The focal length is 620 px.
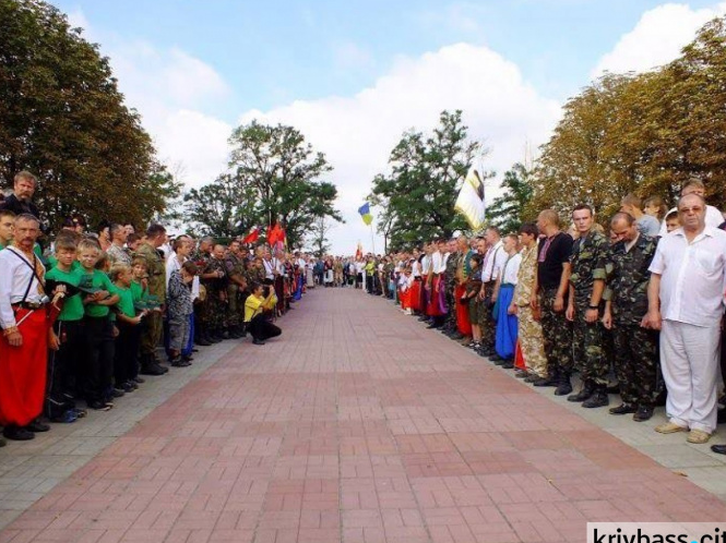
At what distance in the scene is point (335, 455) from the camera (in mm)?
4842

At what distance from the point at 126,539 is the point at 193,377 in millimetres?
5083

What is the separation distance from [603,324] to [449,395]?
186 centimetres

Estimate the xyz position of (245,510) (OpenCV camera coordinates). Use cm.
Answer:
(-72, 145, 375)

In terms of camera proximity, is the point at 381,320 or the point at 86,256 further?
the point at 381,320

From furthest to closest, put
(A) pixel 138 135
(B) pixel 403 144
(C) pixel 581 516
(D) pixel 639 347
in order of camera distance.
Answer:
(B) pixel 403 144, (A) pixel 138 135, (D) pixel 639 347, (C) pixel 581 516

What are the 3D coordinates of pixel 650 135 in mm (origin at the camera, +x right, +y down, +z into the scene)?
(12872, -6097, 27873)

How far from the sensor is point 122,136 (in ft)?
99.3

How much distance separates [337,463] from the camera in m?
4.62

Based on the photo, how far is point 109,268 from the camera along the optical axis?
738cm

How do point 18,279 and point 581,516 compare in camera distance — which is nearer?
point 581,516

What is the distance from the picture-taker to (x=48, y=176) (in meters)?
24.5

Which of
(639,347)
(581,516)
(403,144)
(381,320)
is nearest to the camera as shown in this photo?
(581,516)

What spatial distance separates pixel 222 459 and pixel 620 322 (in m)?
3.91

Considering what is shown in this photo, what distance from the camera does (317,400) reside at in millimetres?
6822

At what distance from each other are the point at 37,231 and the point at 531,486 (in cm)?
468

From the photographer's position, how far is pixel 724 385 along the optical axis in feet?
18.9

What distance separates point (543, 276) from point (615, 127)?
27.2 m

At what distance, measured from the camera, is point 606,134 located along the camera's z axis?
34.0 metres

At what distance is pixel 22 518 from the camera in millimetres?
3676

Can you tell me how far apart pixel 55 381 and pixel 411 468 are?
3701mm

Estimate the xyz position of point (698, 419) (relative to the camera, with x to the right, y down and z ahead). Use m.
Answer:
(2.80, 1.24, 5.23)
